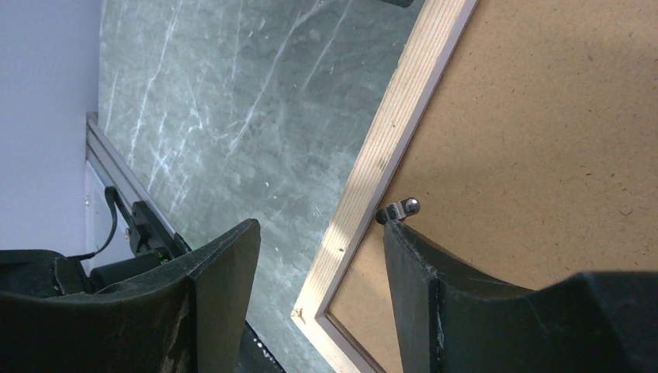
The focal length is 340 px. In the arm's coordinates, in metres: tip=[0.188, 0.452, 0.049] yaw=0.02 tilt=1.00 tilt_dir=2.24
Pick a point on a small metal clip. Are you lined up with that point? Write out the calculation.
Small metal clip: pixel (399, 208)
Where the gripper would land if lowered straight down: (345, 221)
Error right in the picture ≈ 0.024 m
Error up in the picture ≈ 0.009 m
Picture right, in the arm's axes = (cos(yaw), sin(yaw)) = (cos(0.02), sin(0.02)) = (1.000, 0.020)
Picture up, in the arm's axes = (-sin(yaw), cos(yaw)) = (-0.020, 1.000)
Move = error right · picture right + error up · picture up = 0.024 · (1.000, 0.020) + 0.009 · (-0.020, 1.000) = (0.024, 0.009) m
New position = tip + move = (0.188, 0.452) + (0.024, 0.009) = (0.212, 0.461) m
Distance to move = √(0.024² + 0.009²) = 0.026 m
Lined up (within 0.02 m)? 0.026 ≥ 0.02, so no
